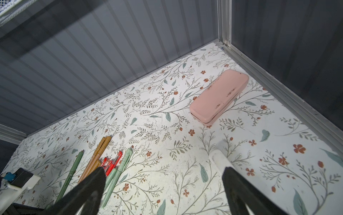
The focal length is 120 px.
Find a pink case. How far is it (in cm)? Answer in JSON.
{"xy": [219, 96], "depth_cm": 30.4}
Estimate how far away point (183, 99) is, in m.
0.39
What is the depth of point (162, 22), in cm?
45.0
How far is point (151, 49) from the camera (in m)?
0.51
